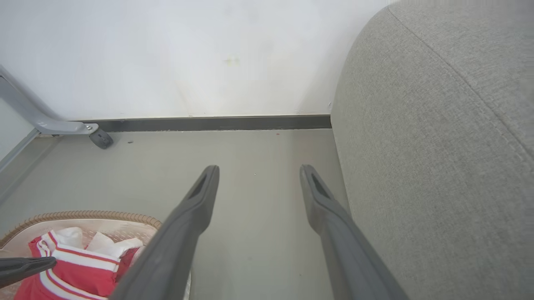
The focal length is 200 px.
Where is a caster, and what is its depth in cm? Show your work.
Position in the image: (99, 136)
Edge pixels: (94, 132), (108, 146)
Span in the image = √((108 − 94)² + (146 − 132)²) = 20 px
Actual span ≈ 5.5 cm
Depth = focal length × actual span / span in the image = 200 × 5.5 / 20 = 55.0 cm
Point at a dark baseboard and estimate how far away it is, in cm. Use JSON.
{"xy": [316, 121], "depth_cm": 55.4}
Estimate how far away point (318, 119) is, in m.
0.550
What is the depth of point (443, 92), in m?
0.161
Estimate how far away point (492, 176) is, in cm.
11.6
